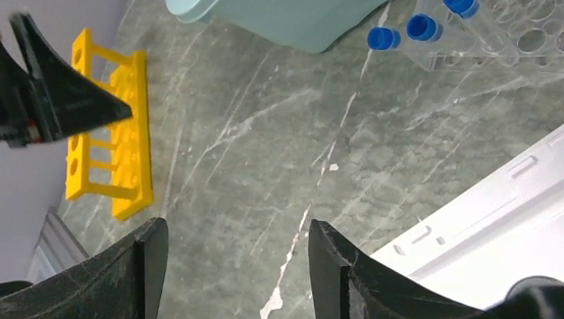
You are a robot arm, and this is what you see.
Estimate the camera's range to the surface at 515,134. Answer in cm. Approx. 28.1 cm.
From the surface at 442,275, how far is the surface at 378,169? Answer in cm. Approx. 9.3 cm.
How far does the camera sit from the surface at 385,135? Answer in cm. Approx. 34.1 cm.
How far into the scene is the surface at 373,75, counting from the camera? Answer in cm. Approx. 36.0 cm.
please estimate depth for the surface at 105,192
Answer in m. Approx. 0.513 m.
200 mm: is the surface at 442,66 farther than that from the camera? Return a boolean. True
